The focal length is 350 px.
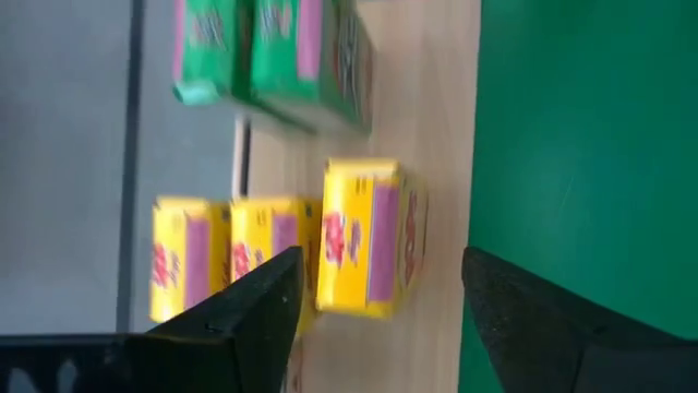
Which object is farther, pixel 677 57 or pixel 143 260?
pixel 143 260

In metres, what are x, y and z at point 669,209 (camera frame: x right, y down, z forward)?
(0.247, 0.007, 0.272)

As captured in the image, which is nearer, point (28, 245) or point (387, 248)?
point (387, 248)

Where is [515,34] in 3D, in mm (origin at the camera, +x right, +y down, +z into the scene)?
(141, -143, 302)

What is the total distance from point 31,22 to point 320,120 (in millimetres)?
2141

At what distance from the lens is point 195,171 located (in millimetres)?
1362

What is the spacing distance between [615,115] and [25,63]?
7.386 feet

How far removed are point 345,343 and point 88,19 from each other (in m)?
1.897

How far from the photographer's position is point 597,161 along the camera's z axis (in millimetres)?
285

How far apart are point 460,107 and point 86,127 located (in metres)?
1.767

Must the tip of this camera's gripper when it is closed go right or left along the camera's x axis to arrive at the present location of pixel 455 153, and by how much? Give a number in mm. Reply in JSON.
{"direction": "right", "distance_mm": 70}

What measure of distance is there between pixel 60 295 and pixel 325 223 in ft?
6.360

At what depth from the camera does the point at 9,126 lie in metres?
1.645

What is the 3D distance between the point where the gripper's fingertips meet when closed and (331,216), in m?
0.066

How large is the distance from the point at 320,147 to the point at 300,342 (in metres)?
0.170

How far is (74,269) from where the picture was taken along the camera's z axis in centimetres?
153.7

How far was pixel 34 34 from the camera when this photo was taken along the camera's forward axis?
160.4 cm

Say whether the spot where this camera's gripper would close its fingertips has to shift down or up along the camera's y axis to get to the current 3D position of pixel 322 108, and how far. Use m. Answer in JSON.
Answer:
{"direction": "up", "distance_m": 0.071}

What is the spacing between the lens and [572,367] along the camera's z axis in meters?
0.061

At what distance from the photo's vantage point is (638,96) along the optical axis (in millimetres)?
278

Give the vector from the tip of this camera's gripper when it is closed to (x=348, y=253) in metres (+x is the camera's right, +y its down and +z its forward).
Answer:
(-0.012, 0.006, 0.058)

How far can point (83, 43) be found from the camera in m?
1.524

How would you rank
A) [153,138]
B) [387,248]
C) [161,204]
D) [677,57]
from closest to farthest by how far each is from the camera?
[387,248]
[161,204]
[677,57]
[153,138]

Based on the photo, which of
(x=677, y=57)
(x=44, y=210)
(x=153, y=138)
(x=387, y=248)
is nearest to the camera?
(x=387, y=248)

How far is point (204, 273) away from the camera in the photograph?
194mm

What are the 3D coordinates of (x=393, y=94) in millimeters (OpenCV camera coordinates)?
(33, -86, 288)

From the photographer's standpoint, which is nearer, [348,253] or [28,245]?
[348,253]
